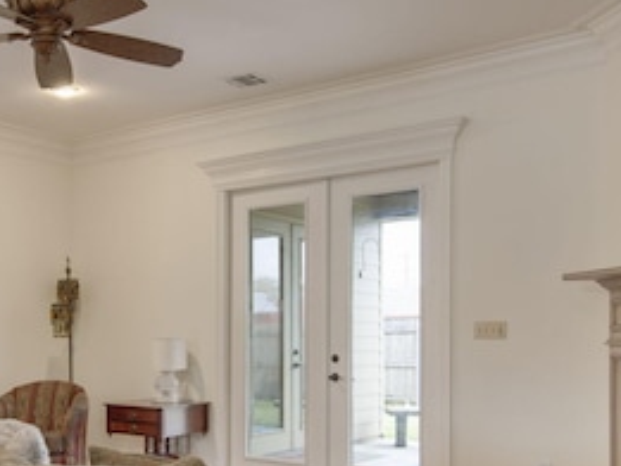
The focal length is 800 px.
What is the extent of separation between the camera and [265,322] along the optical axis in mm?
5903

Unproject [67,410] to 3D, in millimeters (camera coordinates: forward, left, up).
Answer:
(5272, 1680, -1225)

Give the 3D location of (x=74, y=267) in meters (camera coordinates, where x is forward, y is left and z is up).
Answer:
(6.74, 2.04, -0.29)

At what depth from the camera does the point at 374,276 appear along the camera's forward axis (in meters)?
5.49

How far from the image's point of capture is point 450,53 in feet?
16.8

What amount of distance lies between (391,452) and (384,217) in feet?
5.14

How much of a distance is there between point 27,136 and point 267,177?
2.10 m

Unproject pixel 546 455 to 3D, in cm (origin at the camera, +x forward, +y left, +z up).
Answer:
(475, -134, -130)

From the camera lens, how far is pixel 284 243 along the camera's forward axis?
233 inches

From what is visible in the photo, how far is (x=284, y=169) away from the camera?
5824 millimetres

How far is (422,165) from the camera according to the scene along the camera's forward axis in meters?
5.38

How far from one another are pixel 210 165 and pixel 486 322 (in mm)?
2363

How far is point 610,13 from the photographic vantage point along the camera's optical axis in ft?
14.9

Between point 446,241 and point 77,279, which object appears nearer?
point 446,241

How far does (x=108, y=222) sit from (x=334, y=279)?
7.02 feet

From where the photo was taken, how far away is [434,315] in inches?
205

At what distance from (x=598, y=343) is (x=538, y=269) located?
532mm

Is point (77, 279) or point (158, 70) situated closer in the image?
point (158, 70)

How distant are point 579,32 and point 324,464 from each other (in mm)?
3080

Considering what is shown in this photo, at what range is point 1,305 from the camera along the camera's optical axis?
20.0 ft
